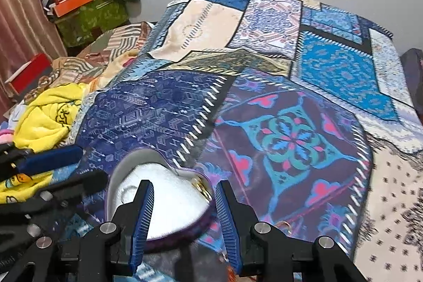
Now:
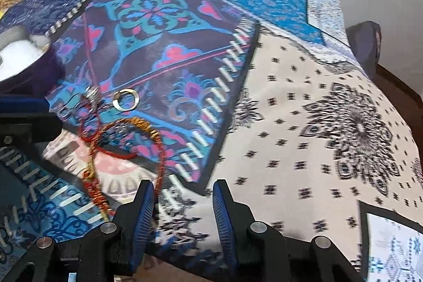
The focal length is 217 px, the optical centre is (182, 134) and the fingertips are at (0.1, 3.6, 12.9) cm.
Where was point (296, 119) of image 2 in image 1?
[398, 228]
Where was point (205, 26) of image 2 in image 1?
[337, 155]
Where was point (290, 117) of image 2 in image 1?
[394, 226]
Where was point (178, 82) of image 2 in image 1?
[324, 215]
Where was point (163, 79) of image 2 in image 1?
[313, 213]
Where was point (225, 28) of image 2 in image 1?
[351, 154]
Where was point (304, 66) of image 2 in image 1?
[400, 175]
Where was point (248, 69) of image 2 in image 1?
[368, 191]
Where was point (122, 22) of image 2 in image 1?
[269, 154]
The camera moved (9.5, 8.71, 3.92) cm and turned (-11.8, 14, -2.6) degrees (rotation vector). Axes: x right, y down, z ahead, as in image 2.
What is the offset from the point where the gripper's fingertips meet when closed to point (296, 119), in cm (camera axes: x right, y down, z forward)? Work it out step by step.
In image 1: (398, 228)
Lens distortion: too large to triangulate
Depth ≈ 14.0 cm
Right of the camera ≈ 8.3 cm
Down from the camera ≈ -1.0 cm
Offset = (right, down, depth) - fingertips = (8.3, -1.0, 14.0) - (0.1, 3.6, 12.9) = (8.2, -4.6, 1.1) cm
Between the fingers? no
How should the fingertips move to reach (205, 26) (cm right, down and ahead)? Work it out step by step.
In image 1: (337, 155)
Lens distortion: too large to triangulate
Depth ≈ 18.6 cm
Right of the camera ≈ 2.2 cm
Down from the camera ≈ -10.2 cm
Offset = (right, down, depth) - fingertips = (2.2, -10.2, 18.6) - (0.1, 3.6, 12.9) = (2.1, -13.8, 5.7) cm
Between the fingers? no
